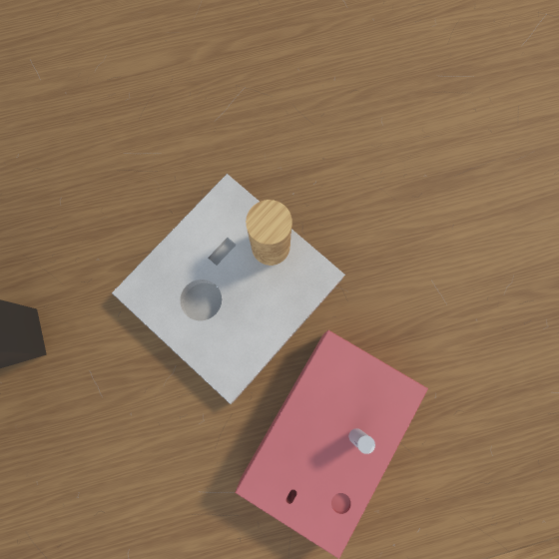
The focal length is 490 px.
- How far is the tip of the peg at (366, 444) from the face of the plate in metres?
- 0.033 metres
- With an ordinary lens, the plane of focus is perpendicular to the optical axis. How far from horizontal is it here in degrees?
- 11°
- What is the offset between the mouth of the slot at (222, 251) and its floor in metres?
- 0.006 metres
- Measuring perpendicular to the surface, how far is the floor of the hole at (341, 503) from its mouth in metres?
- 0.005 metres
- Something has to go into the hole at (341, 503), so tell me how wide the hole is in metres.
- 0.011 metres
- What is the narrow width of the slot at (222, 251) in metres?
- 0.008 metres
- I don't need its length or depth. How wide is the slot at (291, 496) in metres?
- 0.004 metres
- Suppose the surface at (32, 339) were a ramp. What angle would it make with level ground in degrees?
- 90°
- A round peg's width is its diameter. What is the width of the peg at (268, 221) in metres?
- 0.026 metres
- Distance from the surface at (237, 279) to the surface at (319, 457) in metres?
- 0.121 metres
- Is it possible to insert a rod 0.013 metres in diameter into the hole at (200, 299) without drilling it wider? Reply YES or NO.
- YES
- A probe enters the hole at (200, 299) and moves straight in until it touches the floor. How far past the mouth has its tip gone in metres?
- 0.013 metres
